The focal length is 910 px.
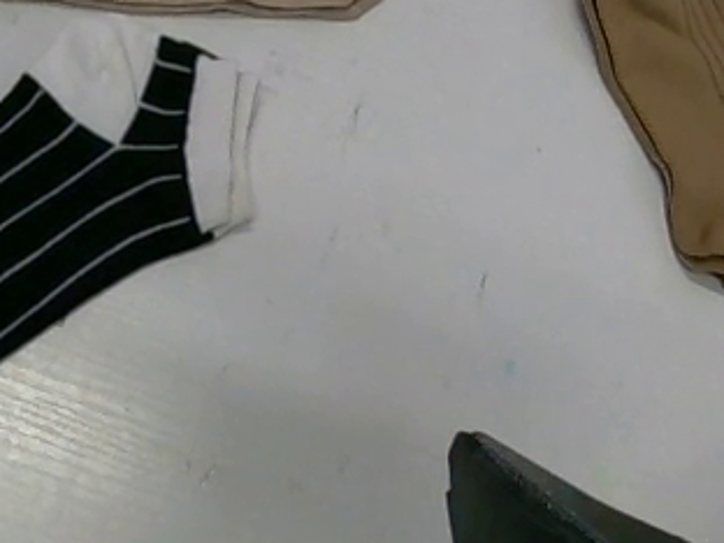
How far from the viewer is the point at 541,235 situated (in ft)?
1.286

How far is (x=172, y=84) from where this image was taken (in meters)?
0.350

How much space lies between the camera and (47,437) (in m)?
0.308

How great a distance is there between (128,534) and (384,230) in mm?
155

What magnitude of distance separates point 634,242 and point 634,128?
0.169 ft

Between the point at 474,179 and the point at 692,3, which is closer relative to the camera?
the point at 474,179

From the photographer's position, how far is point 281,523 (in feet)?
1.066

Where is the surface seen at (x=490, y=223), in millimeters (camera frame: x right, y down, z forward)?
(51, -19, 387)

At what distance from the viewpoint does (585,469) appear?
367 millimetres

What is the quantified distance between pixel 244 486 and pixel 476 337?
0.363 ft

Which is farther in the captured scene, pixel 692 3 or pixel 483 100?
pixel 692 3

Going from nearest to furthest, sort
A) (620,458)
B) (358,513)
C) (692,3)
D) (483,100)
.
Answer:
(358,513) → (620,458) → (483,100) → (692,3)

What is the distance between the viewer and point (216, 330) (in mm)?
338

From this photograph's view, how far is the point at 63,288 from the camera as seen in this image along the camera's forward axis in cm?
31.9

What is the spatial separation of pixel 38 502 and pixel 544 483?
0.763ft

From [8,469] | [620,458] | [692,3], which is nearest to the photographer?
[8,469]

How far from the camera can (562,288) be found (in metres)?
0.388

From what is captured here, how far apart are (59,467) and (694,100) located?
0.310 metres

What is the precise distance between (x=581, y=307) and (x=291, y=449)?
136mm

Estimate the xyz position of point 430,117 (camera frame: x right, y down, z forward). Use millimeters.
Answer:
(27, -64, 393)

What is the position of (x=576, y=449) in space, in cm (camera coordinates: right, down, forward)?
(8.3, 7.0, 36.9)

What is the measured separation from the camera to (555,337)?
1.248 ft

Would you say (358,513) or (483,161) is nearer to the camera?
(358,513)
